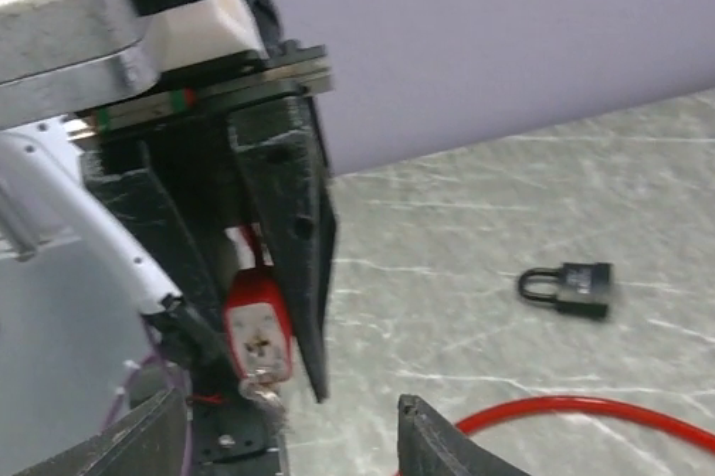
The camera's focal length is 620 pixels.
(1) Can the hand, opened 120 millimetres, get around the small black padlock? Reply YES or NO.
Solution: YES.
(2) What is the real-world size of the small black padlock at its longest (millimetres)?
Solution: 88 millimetres.
